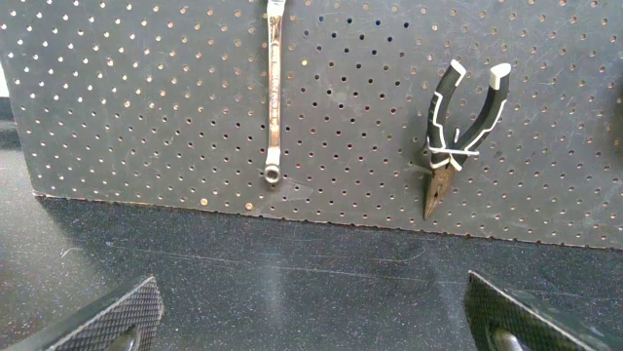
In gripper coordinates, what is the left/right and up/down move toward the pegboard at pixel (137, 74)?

left: 18.5cm, up: 2.4cm

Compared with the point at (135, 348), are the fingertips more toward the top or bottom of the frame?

top

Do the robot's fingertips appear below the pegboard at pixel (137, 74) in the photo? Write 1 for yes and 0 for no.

1

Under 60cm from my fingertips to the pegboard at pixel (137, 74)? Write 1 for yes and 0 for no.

1

